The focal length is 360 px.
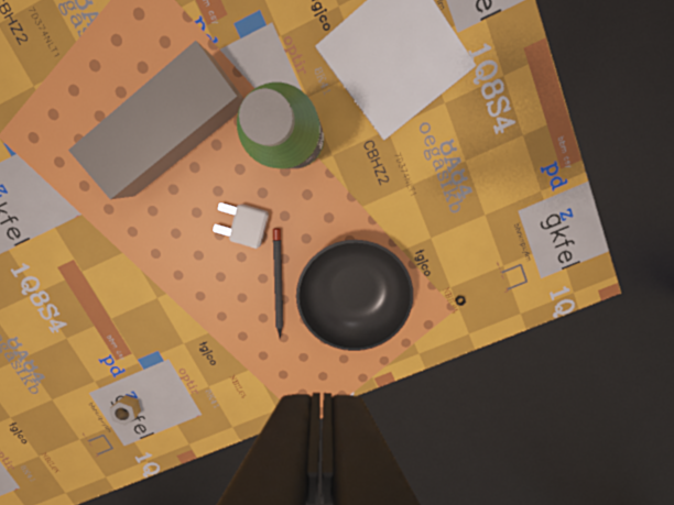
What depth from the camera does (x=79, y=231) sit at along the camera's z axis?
364mm

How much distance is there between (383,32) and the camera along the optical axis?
31.9 centimetres

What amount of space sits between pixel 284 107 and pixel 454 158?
0.672 ft

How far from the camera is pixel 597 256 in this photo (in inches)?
14.62

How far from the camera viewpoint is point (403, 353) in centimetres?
39.5

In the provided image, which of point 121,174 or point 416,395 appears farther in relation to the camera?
point 416,395

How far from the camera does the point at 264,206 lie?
35.8cm

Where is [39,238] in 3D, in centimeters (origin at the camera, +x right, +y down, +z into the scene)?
(-30.5, -1.5, 36.5)

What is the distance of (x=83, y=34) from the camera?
1.059 feet

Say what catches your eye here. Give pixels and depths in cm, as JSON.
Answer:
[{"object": "nut", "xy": [459, 304], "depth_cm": 37.7}, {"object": "pen", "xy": [278, 280], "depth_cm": 36.6}, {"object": "tile", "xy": [395, 55], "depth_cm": 32.3}, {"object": "bowl", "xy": [355, 295], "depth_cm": 37.5}, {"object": "block", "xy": [159, 123], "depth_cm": 30.2}, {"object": "plug", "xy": [245, 224], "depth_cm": 34.8}]

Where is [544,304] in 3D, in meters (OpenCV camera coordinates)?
(0.217, 0.054, 0.383)

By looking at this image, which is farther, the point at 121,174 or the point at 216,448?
the point at 216,448

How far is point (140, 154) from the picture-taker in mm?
307

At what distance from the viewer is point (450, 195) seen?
0.36m

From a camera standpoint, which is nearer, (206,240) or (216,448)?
(206,240)

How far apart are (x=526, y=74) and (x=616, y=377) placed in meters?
1.46

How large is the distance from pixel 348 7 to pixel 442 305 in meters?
0.30

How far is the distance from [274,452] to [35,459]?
534 millimetres
